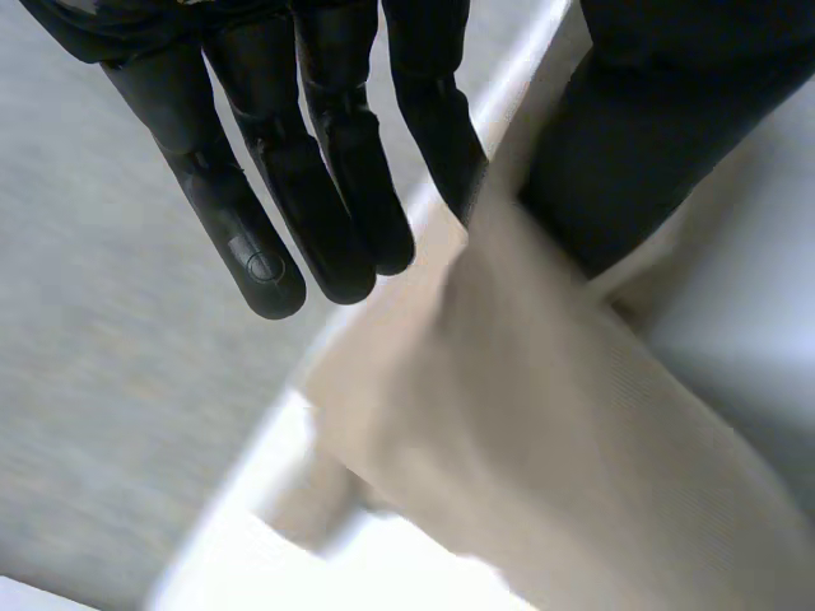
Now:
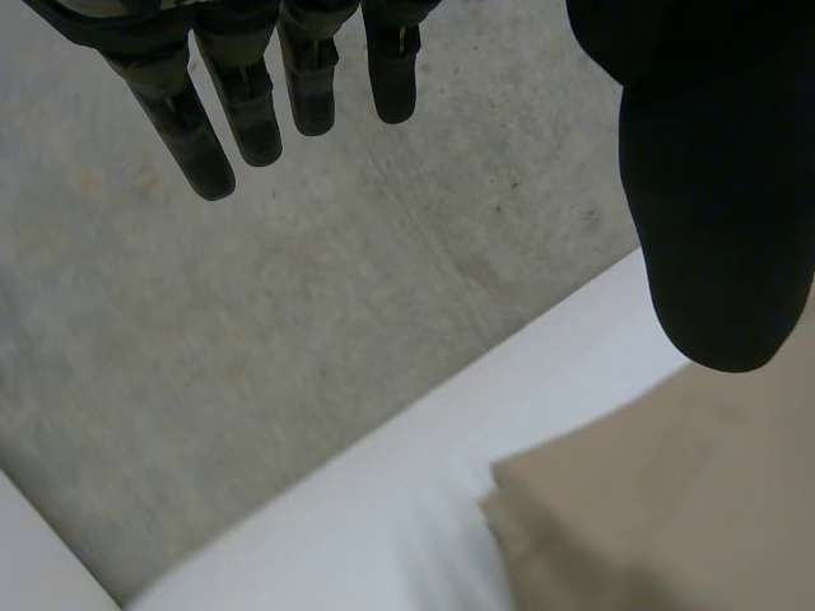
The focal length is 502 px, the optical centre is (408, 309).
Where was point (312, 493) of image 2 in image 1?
[261, 447]
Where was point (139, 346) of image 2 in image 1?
[37, 389]
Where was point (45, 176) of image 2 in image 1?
out of view
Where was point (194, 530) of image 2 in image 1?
[171, 527]
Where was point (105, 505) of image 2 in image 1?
[74, 544]
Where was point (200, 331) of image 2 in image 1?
[92, 351]
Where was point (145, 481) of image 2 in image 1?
[104, 506]
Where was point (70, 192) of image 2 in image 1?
out of view
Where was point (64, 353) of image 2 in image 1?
out of view
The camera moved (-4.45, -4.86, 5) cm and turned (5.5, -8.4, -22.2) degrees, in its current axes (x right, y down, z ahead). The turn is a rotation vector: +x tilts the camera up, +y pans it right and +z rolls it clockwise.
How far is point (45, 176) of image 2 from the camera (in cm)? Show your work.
Same point in image 1: out of view, so can't triangulate
Depth by eye: about 55.6 cm
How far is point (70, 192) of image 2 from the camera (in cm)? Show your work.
Same point in image 1: out of view, so can't triangulate
Depth by eye: about 56.2 cm
